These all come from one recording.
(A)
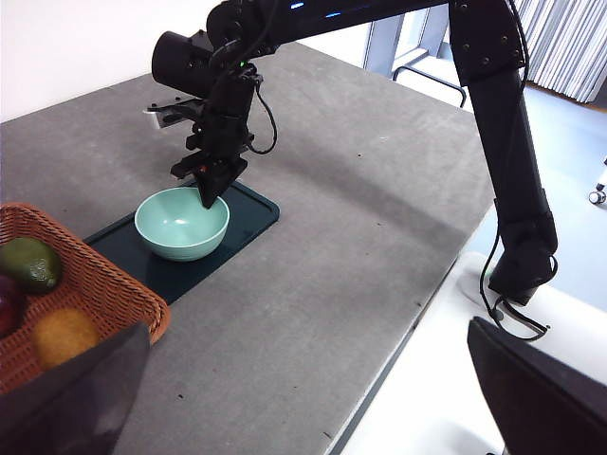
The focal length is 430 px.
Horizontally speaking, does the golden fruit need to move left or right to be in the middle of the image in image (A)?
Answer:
right
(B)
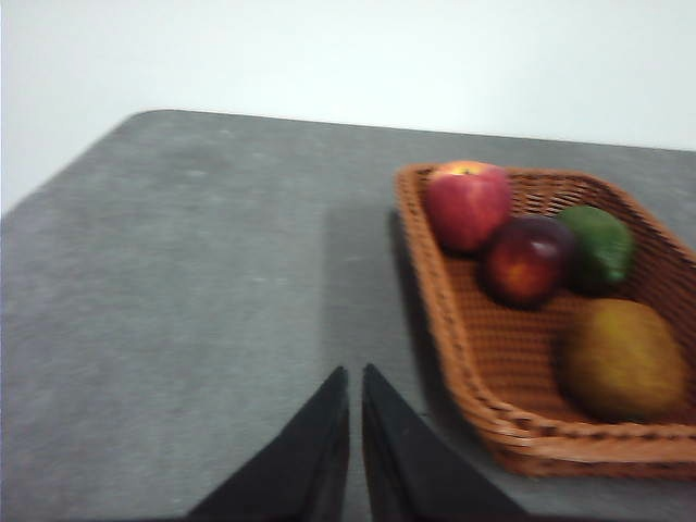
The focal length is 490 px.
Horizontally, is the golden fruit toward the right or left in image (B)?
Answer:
right
